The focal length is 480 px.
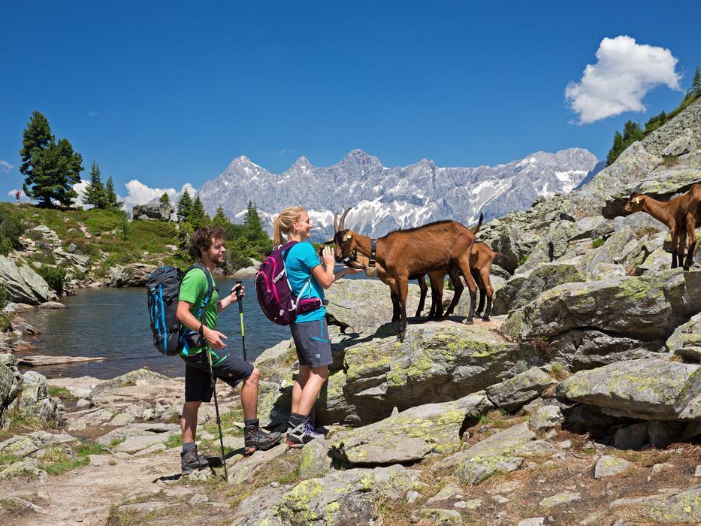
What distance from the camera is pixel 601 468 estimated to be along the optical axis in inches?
197

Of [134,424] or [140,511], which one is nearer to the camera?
[140,511]

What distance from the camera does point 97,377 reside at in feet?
65.3

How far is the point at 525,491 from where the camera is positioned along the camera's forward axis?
16.1 ft

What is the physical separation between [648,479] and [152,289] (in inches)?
250

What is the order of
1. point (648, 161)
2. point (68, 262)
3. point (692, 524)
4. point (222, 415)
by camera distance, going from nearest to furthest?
point (692, 524), point (222, 415), point (648, 161), point (68, 262)

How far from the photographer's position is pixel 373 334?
403 inches

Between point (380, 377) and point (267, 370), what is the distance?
792 centimetres

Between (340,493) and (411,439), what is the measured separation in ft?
5.67

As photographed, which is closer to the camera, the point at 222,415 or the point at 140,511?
the point at 140,511

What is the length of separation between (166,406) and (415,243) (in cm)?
938

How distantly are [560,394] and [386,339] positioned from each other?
3554mm

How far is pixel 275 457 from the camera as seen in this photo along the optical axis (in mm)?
7250

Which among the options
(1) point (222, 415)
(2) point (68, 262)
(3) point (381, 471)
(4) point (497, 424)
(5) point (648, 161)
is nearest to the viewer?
(3) point (381, 471)

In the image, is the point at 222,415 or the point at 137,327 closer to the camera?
the point at 222,415

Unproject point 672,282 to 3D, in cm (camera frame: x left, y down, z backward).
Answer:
(-505, 31, -752)

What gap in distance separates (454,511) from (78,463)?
23.8 feet

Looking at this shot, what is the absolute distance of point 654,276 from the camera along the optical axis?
7528 mm

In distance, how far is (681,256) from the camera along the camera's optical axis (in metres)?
11.5

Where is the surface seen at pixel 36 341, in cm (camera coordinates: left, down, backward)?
(1830, 458, -2814)

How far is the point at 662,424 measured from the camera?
541 centimetres

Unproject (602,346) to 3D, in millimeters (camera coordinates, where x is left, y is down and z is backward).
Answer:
(-4049, 1337, -7730)

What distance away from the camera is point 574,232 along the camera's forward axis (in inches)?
871
